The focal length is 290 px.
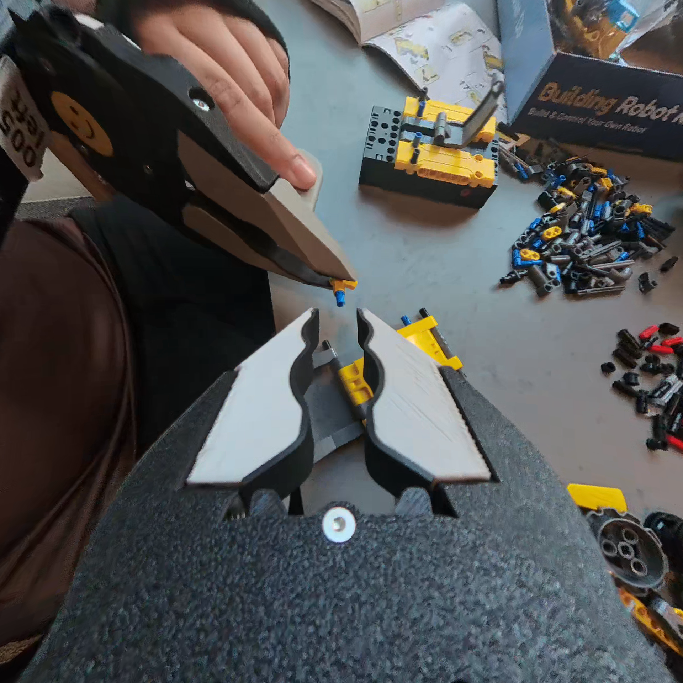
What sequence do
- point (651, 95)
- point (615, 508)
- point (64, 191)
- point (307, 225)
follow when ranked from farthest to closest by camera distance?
point (64, 191)
point (651, 95)
point (615, 508)
point (307, 225)

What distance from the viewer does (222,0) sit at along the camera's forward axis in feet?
0.448

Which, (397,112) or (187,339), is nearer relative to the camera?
(397,112)

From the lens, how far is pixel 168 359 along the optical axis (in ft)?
0.900

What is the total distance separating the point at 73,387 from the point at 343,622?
252mm

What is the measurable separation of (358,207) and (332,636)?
0.241 m

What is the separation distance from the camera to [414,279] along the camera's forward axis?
21.4 centimetres

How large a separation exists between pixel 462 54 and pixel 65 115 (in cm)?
34.6

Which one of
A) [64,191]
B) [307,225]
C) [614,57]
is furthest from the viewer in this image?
[64,191]

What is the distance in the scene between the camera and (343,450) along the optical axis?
17.4cm

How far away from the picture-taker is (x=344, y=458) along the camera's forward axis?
0.567 ft

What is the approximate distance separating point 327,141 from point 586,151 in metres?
0.247

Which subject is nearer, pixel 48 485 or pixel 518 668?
pixel 518 668

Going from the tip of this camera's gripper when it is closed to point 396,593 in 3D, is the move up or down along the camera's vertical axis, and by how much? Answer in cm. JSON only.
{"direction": "down", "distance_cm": 5.2}

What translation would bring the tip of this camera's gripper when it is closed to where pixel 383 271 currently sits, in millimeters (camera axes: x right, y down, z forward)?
(32, -38, 61)

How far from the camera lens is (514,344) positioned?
206mm

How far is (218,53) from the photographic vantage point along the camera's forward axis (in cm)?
13.5

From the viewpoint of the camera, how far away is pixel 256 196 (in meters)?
0.130

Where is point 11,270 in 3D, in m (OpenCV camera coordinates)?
(-0.218, -0.047, 0.189)

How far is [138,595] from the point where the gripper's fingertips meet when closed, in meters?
0.125

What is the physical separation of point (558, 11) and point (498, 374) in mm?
381

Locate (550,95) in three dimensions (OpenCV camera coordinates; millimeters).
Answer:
(172, -203, 236)

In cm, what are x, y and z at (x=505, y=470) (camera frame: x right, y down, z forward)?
(3.7, 2.9, 6.5)

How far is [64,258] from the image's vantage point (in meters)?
0.240

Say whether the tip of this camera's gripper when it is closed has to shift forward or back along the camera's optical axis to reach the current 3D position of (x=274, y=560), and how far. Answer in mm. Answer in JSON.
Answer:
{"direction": "back", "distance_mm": 106}

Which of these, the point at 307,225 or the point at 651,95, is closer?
the point at 307,225

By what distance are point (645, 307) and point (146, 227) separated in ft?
1.601
